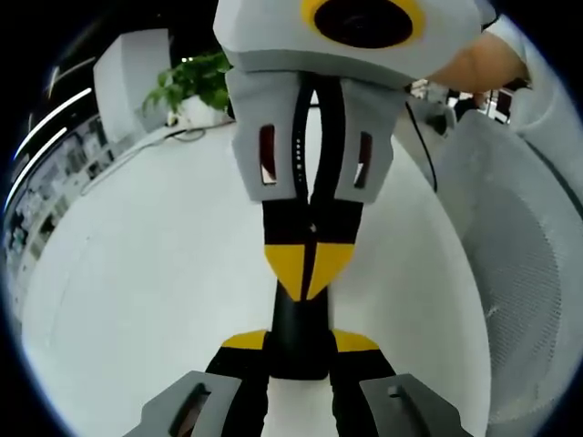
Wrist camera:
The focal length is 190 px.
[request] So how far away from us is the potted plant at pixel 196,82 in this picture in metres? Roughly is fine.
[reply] 0.36 meters
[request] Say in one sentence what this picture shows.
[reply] Two grippers with yellow-tipped black fingers meet at a dark object over a white table.
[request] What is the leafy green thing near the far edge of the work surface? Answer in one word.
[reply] Plant
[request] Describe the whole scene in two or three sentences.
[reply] A wide-angle view looks across a white table, where a gripper at the bottom and another at the top, both with black and yellow fingertips, are at a black object. Leafy greenery in a white pot and a tall pale box-like shape stand towards the back, with a cable running along the left. A grey mesh-like surface and part of a person's arm are on the right, and a room with bright strip lights is visible on the left.
